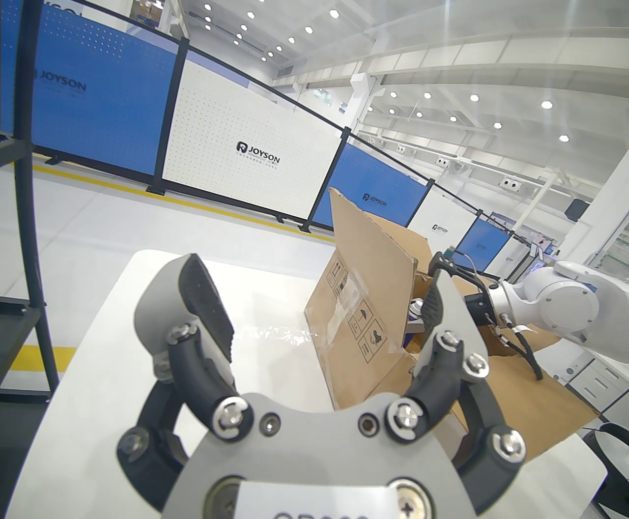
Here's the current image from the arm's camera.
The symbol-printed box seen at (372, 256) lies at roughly 27.3 centimetres from the camera.
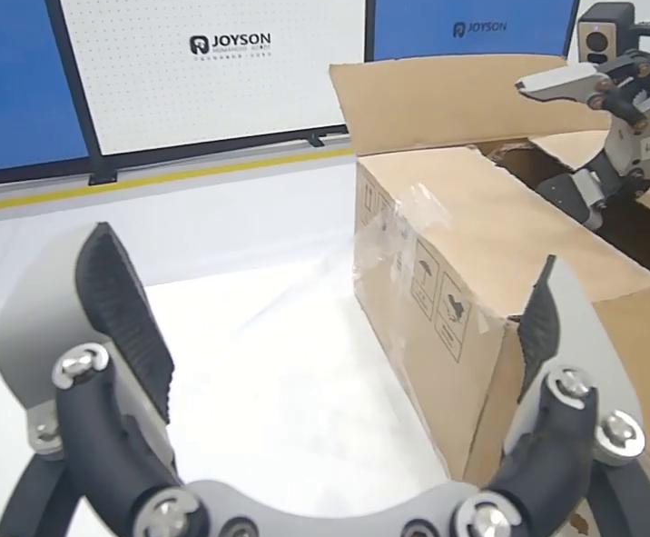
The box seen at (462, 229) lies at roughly 28.9 centimetres from the camera.
